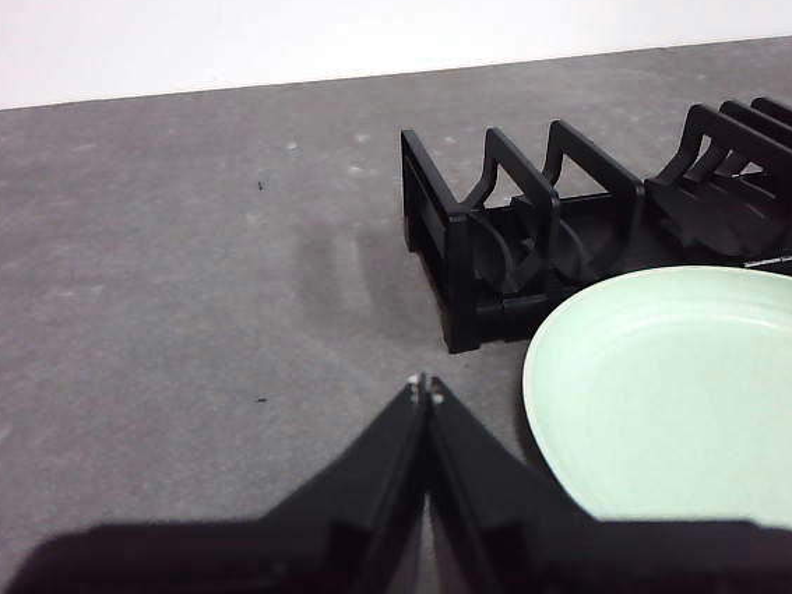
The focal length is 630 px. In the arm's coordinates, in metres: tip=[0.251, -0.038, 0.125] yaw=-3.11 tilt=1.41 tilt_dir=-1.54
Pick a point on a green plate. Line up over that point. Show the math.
Green plate: pixel (708, 411)
Spot straight below the gripper: below the image
Offset right in the image ≈ 0.123 m
Offset up in the image ≈ 0.112 m
Image right, in the arm's axes = (cos(yaw), sin(yaw)) = (cos(-3.11), sin(-3.11)) = (-1.000, -0.032)
Image up, in the arm's axes = (-sin(yaw), cos(yaw)) = (0.032, -1.000)
Move = offset right * image right + offset up * image up = 0.123 * (-1.000, -0.032) + 0.112 * (0.032, -1.000) = (-0.119, -0.116) m
New position = tip + move = (0.251, -0.038) + (-0.119, -0.116) = (0.132, -0.154) m
Distance to move = sqrt((-0.119)^2 + (-0.116)^2) = 0.166 m
Lined up before the move (within 0.02 m)? 0.166 >= 0.02, so no
